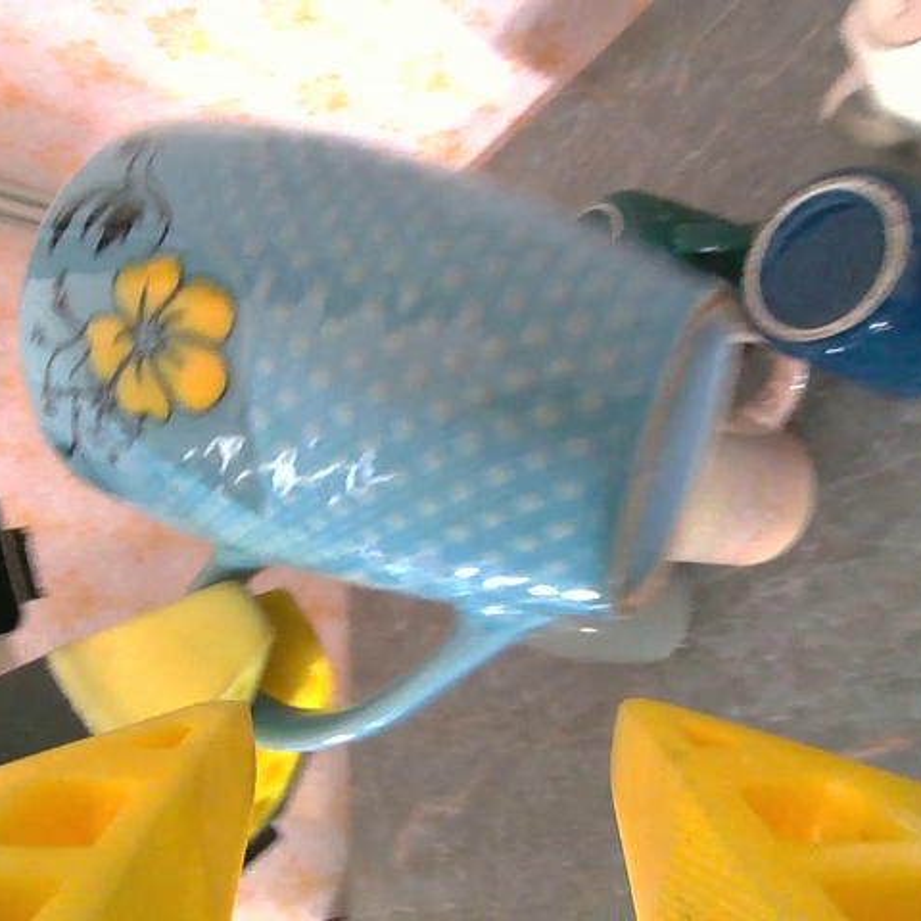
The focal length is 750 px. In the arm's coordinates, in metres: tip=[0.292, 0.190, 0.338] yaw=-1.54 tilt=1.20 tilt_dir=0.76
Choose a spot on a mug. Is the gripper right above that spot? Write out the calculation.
Mug: pixel (386, 384)
Going straight down, the gripper lands: right of the picture
Offset right in the picture ≈ 0.003 m
Offset up in the picture ≈ 0.044 m
Picture right, in the arm's axes = (cos(yaw), sin(yaw)) = (cos(-1.54), sin(-1.54)) = (0.031, -1.000)
Picture up, in the arm's axes = (-sin(yaw), cos(yaw)) = (1.000, 0.031)
Move = offset right · picture right + offset up · picture up = 0.003 · (0.031, -1.000) + 0.044 · (1.000, 0.031) = (0.044, -0.002) m
Goal = tip + move = (0.292, 0.190) + (0.044, -0.002) = (0.336, 0.188) m
Distance to move = √(0.044² + (-0.002)²) = 0.044 m
Lined up (within 0.02 m)? 0.044 ≥ 0.02, so no
